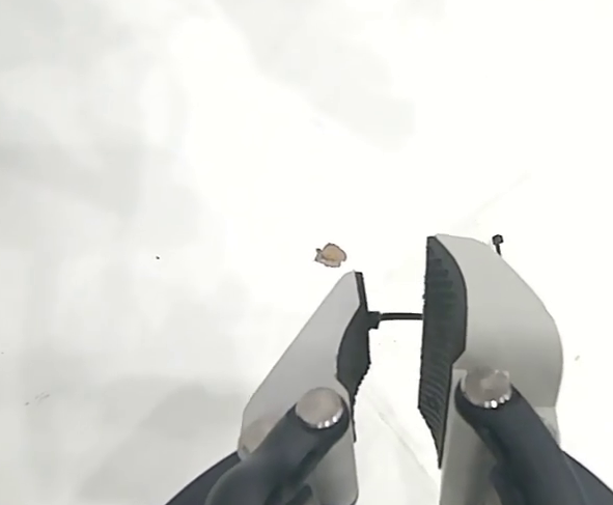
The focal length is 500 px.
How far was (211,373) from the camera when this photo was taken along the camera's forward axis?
0.615ft

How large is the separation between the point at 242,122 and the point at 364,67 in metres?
0.077

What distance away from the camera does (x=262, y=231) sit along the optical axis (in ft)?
0.705

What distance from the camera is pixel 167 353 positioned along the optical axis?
0.612 ft

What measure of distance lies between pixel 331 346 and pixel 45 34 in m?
0.204

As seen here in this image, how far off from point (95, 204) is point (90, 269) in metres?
0.026

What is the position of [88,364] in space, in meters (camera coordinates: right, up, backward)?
(-0.070, -0.038, -0.180)

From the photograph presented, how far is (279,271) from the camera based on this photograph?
210mm

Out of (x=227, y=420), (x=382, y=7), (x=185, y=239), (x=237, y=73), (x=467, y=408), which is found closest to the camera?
(x=467, y=408)

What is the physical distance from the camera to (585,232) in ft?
0.864

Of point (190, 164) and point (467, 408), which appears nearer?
point (467, 408)

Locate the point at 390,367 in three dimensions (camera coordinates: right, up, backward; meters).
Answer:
(0.032, -0.049, -0.204)

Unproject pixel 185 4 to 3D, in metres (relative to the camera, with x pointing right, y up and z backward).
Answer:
(-0.059, 0.116, -0.255)

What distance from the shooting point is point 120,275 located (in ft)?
0.638

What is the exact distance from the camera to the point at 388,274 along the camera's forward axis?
221mm

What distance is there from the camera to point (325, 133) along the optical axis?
9.56 inches

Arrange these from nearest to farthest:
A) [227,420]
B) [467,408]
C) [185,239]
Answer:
[467,408]
[227,420]
[185,239]

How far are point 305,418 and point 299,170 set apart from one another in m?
0.160

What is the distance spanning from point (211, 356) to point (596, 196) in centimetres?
23.5

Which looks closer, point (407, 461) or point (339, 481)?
point (339, 481)

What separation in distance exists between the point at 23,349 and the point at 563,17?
1.261 ft

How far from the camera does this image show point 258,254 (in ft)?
0.690

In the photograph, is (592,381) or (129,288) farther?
(592,381)
